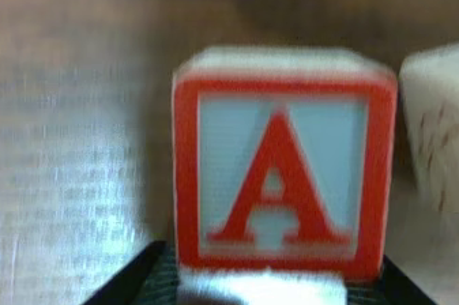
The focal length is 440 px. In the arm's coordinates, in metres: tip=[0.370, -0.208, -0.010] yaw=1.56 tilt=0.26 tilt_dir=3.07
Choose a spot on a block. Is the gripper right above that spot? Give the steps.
Block: at (283, 109)
Spot straight below the gripper: (253, 261)
Error right in the image ≈ 0.004 m
Error up in the image ≈ 0.041 m
Image right, in the arm's axes = (cos(yaw), sin(yaw)) = (cos(1.56), sin(1.56)) = (0.011, 1.000)
Image up, in the arm's axes = (-sin(yaw), cos(yaw)) = (-1.000, 0.011)
Move = error right · image right + error up · image up = 0.004 · (0.011, 1.000) + 0.041 · (-1.000, 0.011) = (-0.041, 0.004) m
Target = tip + move = (0.370, -0.208) + (-0.041, 0.004) = (0.329, -0.204) m
Distance to move = √((-0.041)² + 0.004²) = 0.041 m
Lined up (within 0.02 m)? 0.041 ≥ 0.02, so no
